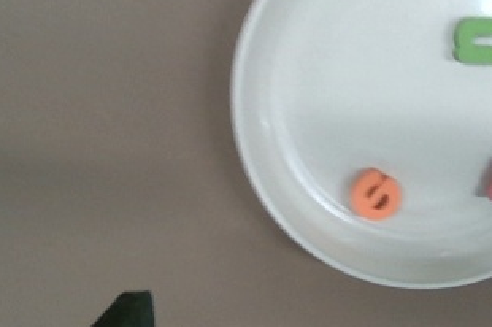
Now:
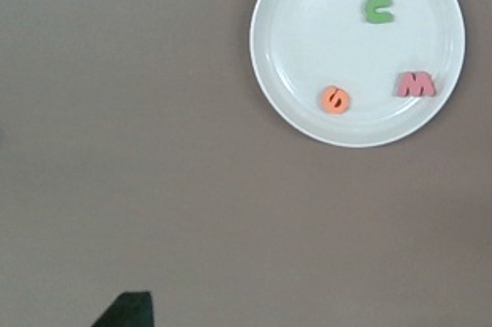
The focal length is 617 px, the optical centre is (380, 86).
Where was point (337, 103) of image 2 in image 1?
[379, 203]
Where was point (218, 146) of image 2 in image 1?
[141, 262]
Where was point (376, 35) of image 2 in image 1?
[464, 85]
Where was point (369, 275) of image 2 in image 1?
out of view
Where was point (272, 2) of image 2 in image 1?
[282, 3]
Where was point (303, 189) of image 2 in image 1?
out of view
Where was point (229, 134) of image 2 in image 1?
[166, 241]
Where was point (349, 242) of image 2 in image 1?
out of view
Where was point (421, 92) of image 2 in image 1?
out of view
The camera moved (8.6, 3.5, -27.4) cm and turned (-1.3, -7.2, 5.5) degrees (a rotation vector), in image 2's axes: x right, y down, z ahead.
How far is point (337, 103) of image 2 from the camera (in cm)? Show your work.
Match in image 1: (379, 203)
Lens distortion: small
Without the rotation = (379, 203) rotated by (1.3, 7.2, -5.5) degrees = (467, 185)
Shift in x = 467 - 337 = 130 px
Pixels from centre = 467 - 380 = 87 px
Depth = (focal length * move right - pixels from centre * move ahead) / shift = (617 * 8.6 - 87 * (-27.4)) / 130 = (5306.2 - (-2383.8)) / 130 = 7690 / 130 = 59.2 cm
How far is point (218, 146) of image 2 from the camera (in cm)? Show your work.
Match in image 1: (141, 262)
Lens distortion: small
Without the rotation = (141, 262) rotated by (1.3, 7.2, -5.5) degrees = (244, 258)
Shift in y = 258 - 146 = 112 px
Pixels from centre = 258 - 86 = 172 px
Depth = (focal length * move down - pixels from centre * move ahead) / shift = (617 * 3.5 - 172 * (-27.4)) / 112 = (2159.5 - (-4712.8)) / 112 = 6872.3 / 112 = 61.4 cm
